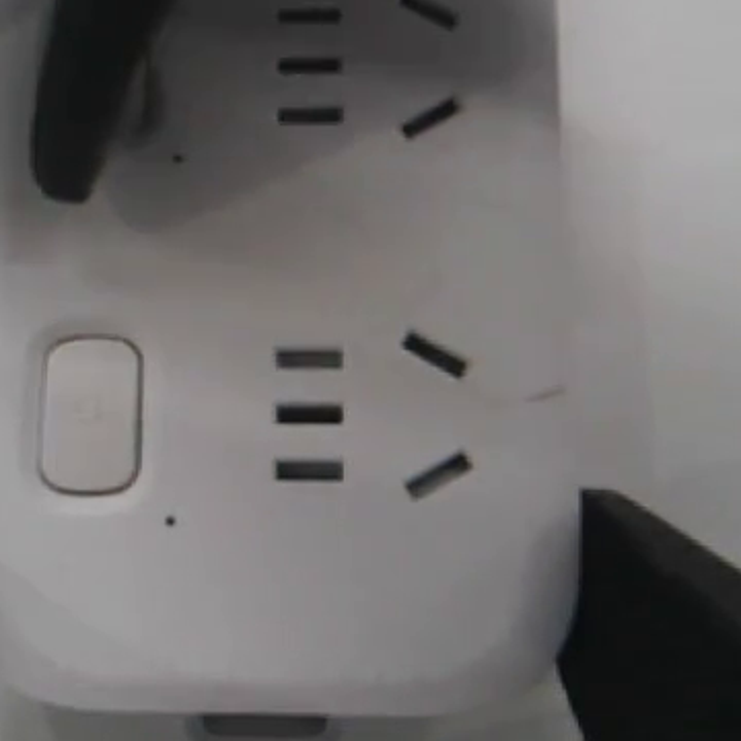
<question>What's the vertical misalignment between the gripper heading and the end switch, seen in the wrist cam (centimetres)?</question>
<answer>Jog 2.5 cm up.</answer>
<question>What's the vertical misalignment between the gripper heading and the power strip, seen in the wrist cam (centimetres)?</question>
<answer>Jog 0.8 cm up.</answer>
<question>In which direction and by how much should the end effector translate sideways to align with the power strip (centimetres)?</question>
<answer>Roughly 0.1 cm left for the power strip.</answer>
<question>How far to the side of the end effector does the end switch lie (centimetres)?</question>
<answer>Around 1.9 cm left.</answer>
